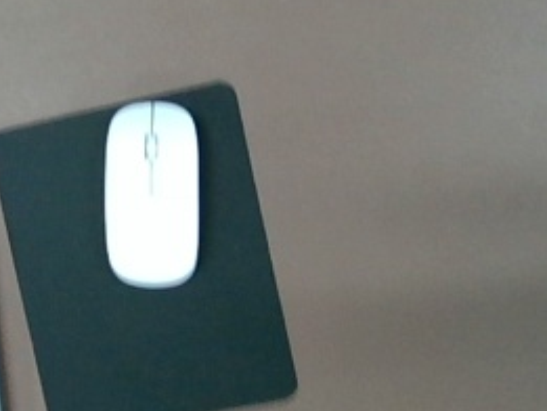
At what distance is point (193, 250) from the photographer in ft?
1.665

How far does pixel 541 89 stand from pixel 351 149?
0.406 feet

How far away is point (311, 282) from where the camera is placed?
1.731 feet

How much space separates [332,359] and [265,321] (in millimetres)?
49

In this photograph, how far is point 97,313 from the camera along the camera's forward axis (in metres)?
0.521

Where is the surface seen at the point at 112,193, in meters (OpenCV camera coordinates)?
(-0.100, -0.007, 0.493)

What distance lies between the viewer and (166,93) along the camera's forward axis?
0.514m

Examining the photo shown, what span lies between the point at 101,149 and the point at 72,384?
0.155 m

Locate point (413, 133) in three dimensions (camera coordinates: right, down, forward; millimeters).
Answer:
(87, -46, 525)

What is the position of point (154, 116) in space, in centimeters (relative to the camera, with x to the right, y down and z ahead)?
(-7.4, -5.5, 49.4)

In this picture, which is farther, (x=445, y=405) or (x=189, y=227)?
(x=445, y=405)

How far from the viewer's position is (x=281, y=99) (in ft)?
1.702

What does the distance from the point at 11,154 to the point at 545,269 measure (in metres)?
0.348

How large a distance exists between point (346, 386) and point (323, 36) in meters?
0.224

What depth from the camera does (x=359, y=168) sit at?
525 mm

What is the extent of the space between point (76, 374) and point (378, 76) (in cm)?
27.3

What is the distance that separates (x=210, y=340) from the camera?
1.726 ft

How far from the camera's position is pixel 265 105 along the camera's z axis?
0.519 metres

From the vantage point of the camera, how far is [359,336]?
20.94 inches
